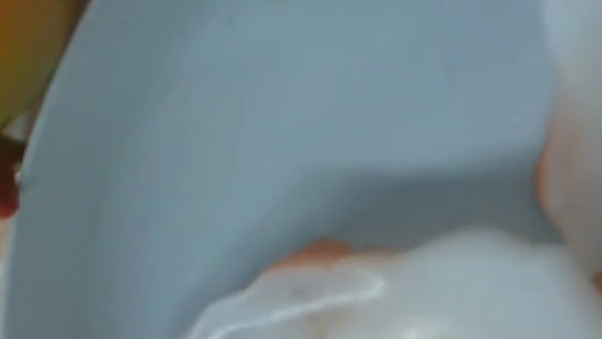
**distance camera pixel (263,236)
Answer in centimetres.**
16.8

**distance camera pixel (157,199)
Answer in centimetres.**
17.2

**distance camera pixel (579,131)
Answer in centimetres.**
14.1

